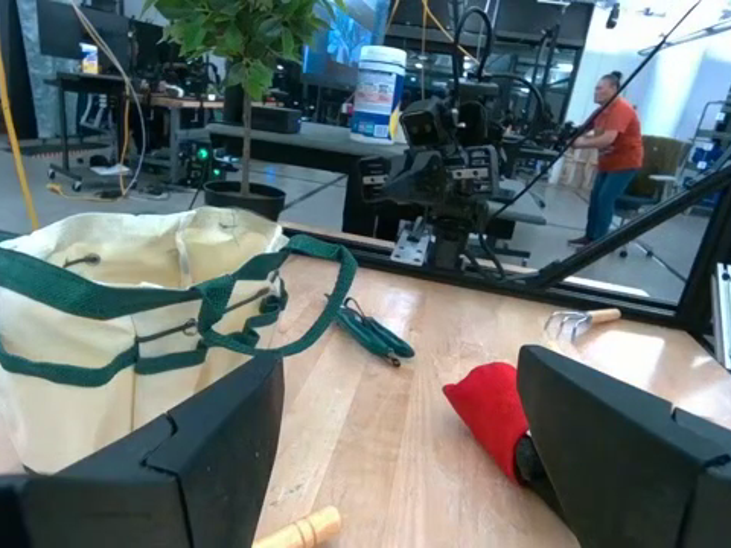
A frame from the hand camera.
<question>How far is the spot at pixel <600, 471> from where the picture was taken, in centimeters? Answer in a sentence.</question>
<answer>From where the picture was taken, the spot at pixel <600, 471> is about 7.9 centimeters away.</answer>
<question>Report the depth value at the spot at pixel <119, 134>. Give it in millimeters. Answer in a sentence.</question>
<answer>The spot at pixel <119, 134> lies at roughly 4310 millimeters from the camera.</answer>
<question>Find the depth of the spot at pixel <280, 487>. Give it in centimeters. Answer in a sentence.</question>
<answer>Relative to the camera, the spot at pixel <280, 487> sits at a depth of 32.0 centimeters.</answer>
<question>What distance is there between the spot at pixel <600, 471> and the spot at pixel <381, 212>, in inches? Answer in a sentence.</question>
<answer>In the real scene, the spot at pixel <600, 471> and the spot at pixel <381, 212> are separated by 41.8 inches, point to point.</answer>
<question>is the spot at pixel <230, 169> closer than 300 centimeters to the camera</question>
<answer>yes</answer>
